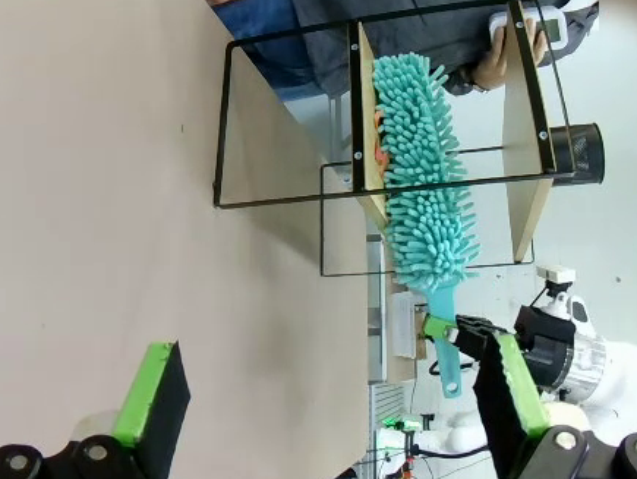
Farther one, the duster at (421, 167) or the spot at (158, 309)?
duster at (421, 167)

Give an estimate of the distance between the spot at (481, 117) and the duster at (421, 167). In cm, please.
265.0

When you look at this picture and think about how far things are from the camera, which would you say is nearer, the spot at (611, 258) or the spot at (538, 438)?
spot at (538, 438)

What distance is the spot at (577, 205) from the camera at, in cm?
353.9

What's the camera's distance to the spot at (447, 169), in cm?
59.7

